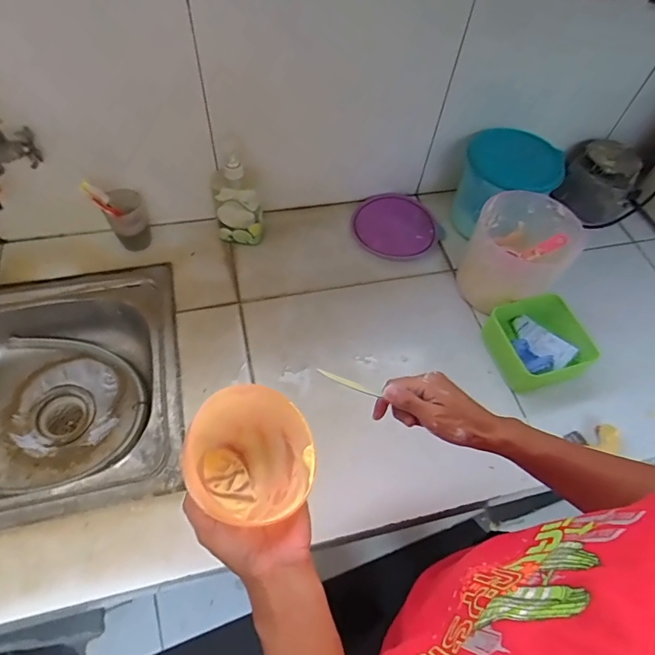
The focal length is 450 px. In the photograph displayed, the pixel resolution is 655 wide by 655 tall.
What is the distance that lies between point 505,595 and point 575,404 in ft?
1.688

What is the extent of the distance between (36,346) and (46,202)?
0.830 feet

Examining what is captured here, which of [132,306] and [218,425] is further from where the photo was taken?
[132,306]

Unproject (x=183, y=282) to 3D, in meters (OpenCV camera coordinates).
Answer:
(-0.254, -0.078, 0.788)

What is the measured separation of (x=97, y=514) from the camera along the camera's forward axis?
57.6 cm

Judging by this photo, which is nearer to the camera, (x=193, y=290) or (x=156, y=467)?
(x=156, y=467)

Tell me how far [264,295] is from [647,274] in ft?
2.368

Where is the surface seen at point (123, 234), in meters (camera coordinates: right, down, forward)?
(-0.359, -0.163, 0.787)

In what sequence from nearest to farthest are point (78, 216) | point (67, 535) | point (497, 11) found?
point (67, 535)
point (497, 11)
point (78, 216)

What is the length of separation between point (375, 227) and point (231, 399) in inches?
21.40

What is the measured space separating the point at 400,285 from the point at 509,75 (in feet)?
1.476

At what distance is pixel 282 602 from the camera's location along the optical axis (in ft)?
1.156

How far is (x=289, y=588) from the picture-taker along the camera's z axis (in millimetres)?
358

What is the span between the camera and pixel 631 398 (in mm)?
714

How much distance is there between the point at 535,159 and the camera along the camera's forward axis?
2.575 feet

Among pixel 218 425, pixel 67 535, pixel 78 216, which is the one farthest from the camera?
pixel 78 216

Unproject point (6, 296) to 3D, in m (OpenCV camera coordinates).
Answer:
(-0.541, -0.052, 0.755)

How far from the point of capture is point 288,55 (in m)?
0.775

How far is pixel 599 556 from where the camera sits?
0.264 m

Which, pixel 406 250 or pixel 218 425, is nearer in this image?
pixel 218 425

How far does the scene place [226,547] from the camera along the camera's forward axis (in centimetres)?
37.5

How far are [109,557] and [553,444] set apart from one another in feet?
1.738

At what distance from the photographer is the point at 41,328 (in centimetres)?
81.2
